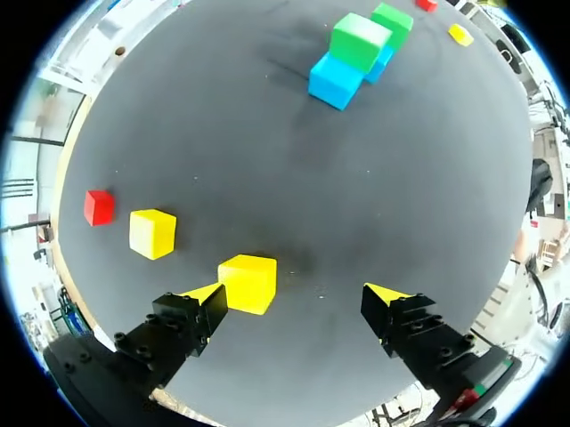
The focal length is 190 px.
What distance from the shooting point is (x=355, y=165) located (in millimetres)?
127

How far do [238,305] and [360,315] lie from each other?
0.101 m

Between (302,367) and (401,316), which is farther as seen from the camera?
(302,367)

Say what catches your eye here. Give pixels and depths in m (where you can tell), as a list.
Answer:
- yellow cube (248, 282): 0.105 m
- red cube (98, 206)

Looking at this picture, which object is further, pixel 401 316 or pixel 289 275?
pixel 289 275

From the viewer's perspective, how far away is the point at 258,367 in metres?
0.145

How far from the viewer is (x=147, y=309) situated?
0.144 m

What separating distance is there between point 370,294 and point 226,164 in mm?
130

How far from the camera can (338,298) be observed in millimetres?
136

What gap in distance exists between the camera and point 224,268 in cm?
10.6

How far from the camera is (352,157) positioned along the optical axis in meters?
0.127

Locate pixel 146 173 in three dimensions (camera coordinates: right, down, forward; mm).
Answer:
(-137, -42, 132)

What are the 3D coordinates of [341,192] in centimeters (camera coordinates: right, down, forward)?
(3.4, -1.8, 12.9)

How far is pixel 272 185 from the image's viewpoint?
0.428ft

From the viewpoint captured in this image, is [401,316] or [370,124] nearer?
[401,316]

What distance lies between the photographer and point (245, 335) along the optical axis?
14.2 centimetres

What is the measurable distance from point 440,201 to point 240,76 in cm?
20.5

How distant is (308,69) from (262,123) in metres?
0.065
